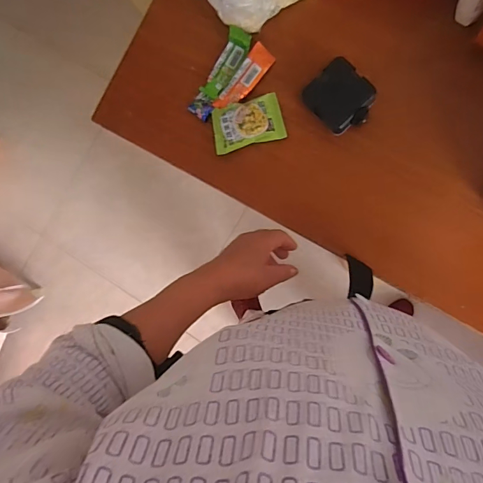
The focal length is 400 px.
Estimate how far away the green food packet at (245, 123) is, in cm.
54.5
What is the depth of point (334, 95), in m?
0.51
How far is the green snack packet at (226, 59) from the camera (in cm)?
55.3
